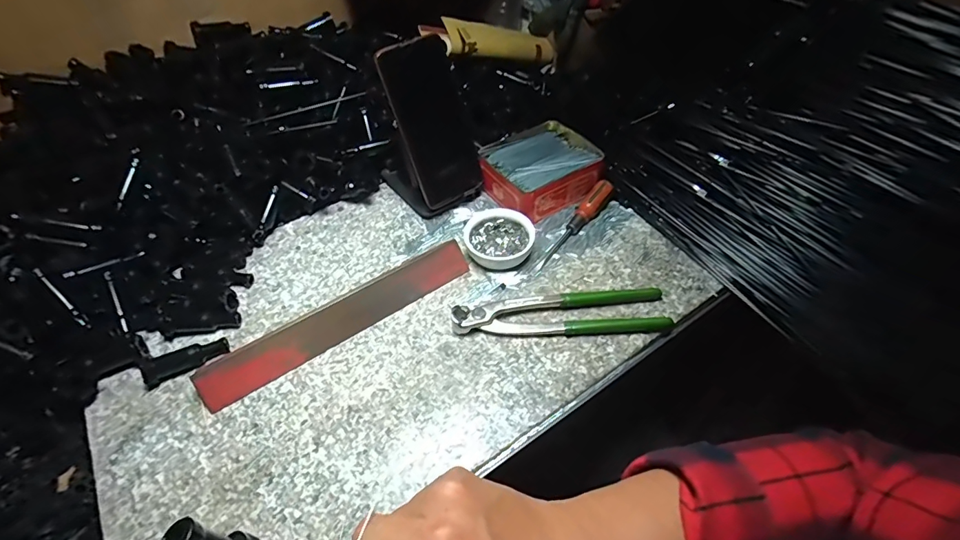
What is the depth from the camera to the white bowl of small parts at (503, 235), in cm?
48.9
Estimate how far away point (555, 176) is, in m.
0.529
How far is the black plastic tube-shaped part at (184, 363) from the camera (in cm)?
40.6
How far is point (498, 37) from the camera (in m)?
0.662
